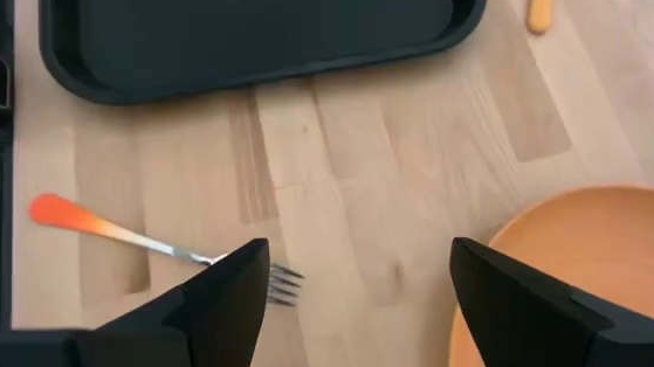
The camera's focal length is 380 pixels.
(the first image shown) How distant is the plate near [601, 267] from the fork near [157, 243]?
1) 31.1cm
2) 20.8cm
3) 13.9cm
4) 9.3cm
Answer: 1
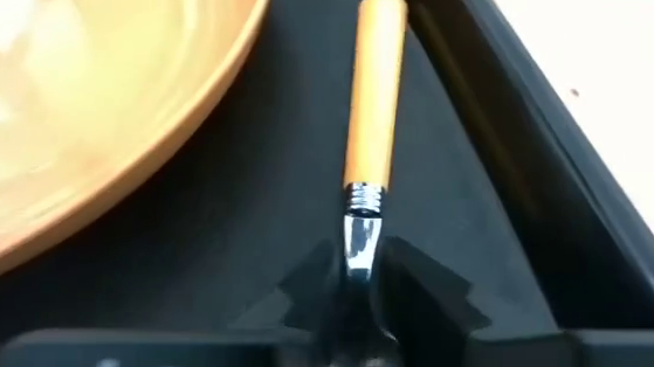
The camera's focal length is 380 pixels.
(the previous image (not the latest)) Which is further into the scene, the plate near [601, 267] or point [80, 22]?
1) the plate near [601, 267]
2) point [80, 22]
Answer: 2
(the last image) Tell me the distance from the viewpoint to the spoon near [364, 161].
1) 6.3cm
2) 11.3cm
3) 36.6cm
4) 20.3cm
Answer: 2
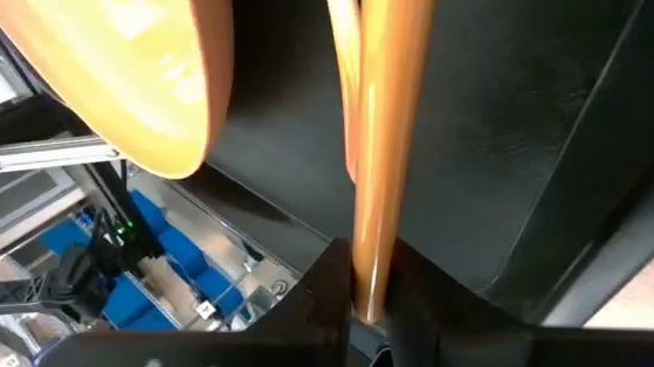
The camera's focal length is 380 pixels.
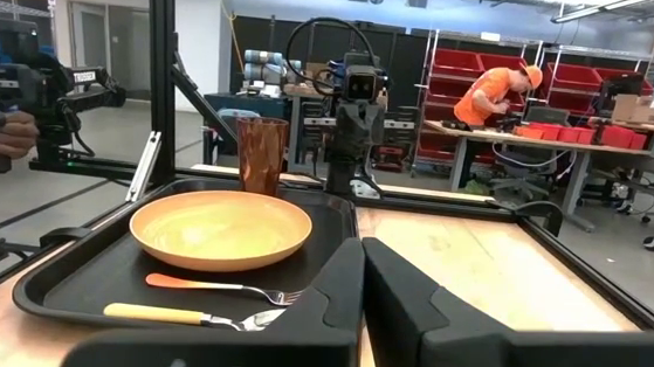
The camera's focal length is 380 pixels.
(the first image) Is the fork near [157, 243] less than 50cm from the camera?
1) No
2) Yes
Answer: 2
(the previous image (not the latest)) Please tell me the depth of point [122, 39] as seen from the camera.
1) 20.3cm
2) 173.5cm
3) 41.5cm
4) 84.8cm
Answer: 1
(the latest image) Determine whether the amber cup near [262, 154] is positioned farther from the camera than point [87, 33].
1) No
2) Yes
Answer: 1
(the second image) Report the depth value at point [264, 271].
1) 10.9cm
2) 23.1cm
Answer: 1
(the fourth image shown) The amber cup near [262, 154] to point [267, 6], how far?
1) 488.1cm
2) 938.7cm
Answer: 1
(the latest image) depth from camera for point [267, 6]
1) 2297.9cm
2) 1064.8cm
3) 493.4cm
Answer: 3
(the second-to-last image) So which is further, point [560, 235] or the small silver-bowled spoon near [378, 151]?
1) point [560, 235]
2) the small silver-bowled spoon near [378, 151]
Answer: 1
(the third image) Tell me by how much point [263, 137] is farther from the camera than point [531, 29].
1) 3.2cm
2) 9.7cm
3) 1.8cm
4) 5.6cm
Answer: 2
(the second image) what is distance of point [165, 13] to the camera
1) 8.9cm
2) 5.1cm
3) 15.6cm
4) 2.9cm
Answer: 3
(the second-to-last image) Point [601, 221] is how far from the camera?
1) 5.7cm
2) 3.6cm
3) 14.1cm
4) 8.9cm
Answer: 4
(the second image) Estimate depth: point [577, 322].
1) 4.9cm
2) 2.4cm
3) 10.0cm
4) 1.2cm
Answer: 3
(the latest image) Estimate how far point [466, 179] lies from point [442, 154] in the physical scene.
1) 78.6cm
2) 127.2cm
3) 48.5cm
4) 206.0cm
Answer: 3
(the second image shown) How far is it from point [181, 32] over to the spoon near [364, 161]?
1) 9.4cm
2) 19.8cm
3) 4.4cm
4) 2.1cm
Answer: 1
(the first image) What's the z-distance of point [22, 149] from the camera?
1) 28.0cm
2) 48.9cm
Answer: 1
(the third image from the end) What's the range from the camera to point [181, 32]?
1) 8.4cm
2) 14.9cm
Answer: 2
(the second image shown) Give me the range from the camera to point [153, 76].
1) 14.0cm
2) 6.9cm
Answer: 1
